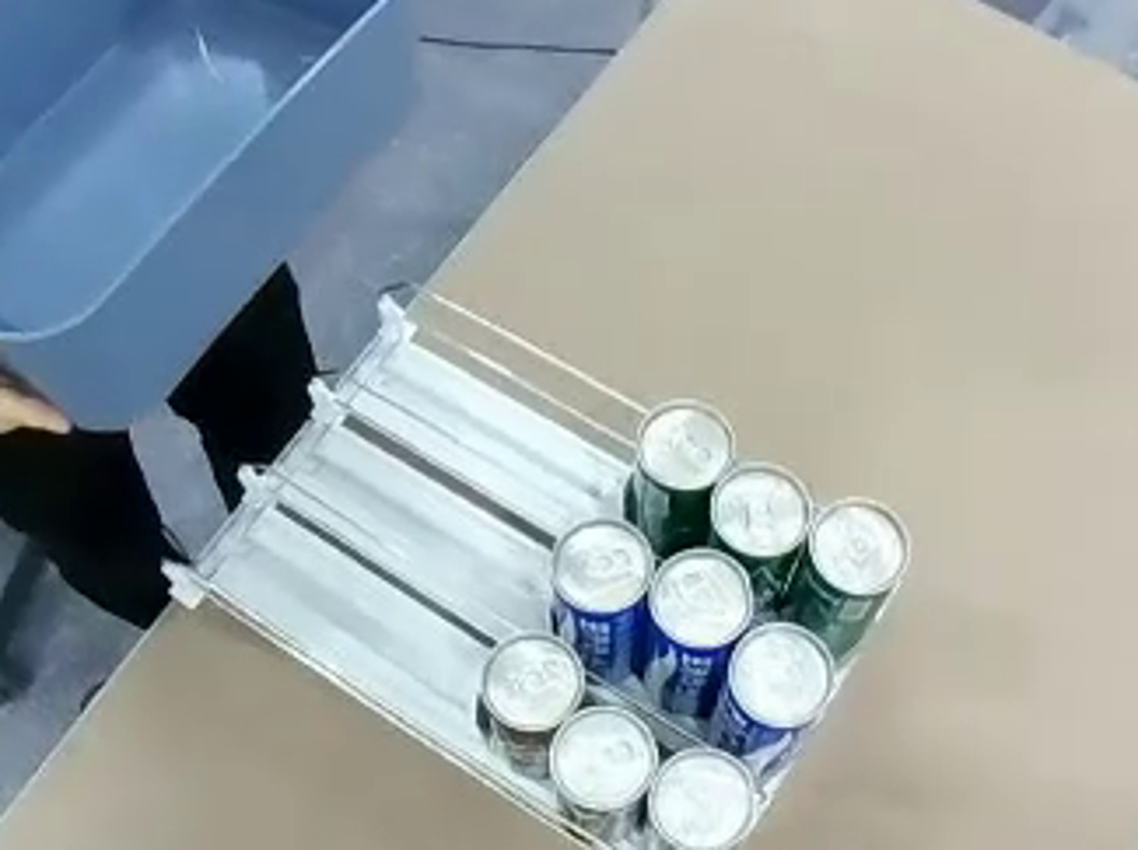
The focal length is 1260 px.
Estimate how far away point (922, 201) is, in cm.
84.7
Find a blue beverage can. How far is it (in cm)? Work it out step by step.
Pixel: (604, 564)
Edge pixels: (554, 599), (646, 599)
Span in pixels = 646 − 554 = 92 px
Physical span ≈ 4.5 cm
Distance from the camera = focal length × physical span / span in pixels = 1260 × 4.5 / 92 = 61.6 cm
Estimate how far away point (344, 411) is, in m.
0.829
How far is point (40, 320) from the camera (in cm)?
60.7
